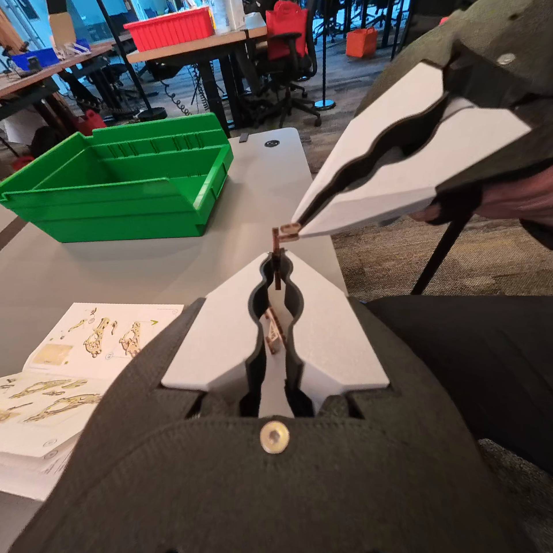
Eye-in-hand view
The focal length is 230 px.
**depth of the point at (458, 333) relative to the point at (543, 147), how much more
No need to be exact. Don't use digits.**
Two hundred five millimetres.

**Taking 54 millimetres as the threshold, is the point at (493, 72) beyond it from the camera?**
Yes.

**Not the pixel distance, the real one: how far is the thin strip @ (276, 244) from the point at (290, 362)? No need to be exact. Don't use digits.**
Seventy-seven millimetres.

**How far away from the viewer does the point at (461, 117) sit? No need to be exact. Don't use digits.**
One hundred three millimetres.

